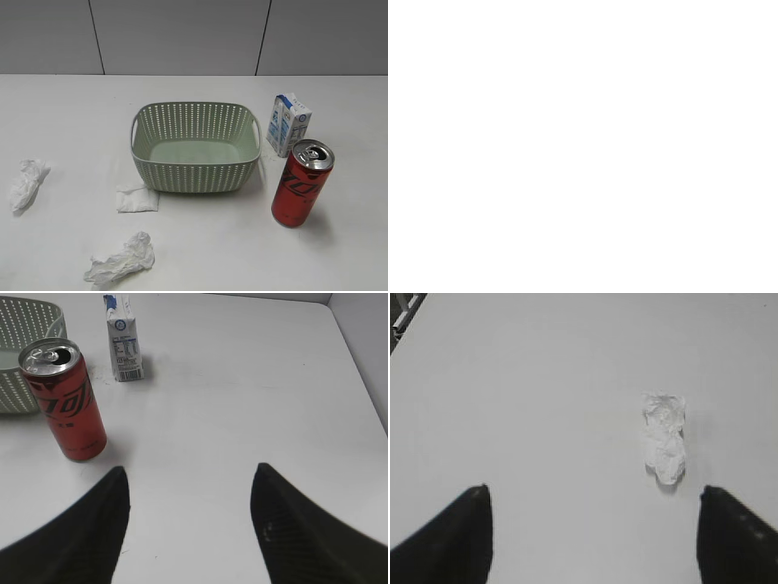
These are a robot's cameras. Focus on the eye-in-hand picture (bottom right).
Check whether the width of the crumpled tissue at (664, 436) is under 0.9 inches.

No

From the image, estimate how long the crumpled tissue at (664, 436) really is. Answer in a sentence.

I'd put the crumpled tissue at (664, 436) at 4 inches.

